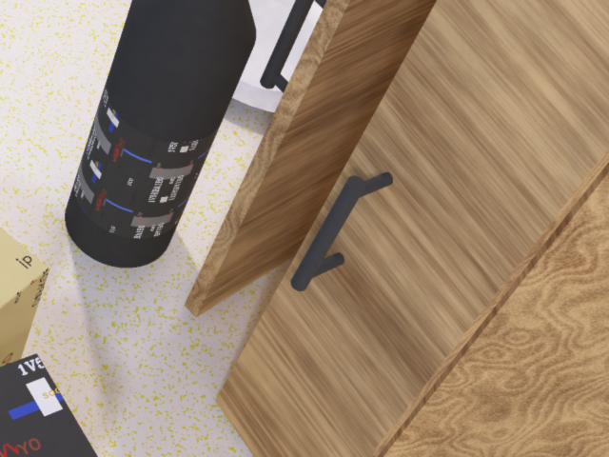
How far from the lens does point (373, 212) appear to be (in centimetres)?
78.6

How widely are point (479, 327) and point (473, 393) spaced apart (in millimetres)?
68

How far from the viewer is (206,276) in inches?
39.61

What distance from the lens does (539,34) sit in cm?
64.5

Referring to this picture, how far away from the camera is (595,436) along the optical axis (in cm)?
87.8

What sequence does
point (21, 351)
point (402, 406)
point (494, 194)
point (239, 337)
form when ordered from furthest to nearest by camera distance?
point (239, 337), point (21, 351), point (402, 406), point (494, 194)

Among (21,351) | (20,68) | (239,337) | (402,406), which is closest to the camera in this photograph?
(402,406)

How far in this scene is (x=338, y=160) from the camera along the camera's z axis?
1.001 metres

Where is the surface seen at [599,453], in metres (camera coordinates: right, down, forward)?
(0.199, 0.152, 0.898)

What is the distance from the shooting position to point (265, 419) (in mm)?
954

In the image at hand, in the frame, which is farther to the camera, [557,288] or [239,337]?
[239,337]

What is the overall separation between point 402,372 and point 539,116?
0.216 metres

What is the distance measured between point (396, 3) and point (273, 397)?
0.947ft

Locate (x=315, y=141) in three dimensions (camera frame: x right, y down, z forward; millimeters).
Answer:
(8, -61, 930)

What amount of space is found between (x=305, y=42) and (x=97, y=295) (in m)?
0.375

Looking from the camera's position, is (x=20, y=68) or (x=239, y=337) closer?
(x=239, y=337)

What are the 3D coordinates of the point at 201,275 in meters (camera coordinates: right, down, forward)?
(-0.078, 0.036, 1.011)

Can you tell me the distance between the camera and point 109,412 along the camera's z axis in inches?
38.11

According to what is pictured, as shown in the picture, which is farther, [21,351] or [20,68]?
[20,68]

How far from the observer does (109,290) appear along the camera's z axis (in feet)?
3.387

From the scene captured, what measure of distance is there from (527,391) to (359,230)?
0.147 m

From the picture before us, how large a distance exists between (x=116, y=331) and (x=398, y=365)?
0.281 metres

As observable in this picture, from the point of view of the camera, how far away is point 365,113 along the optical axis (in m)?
0.965
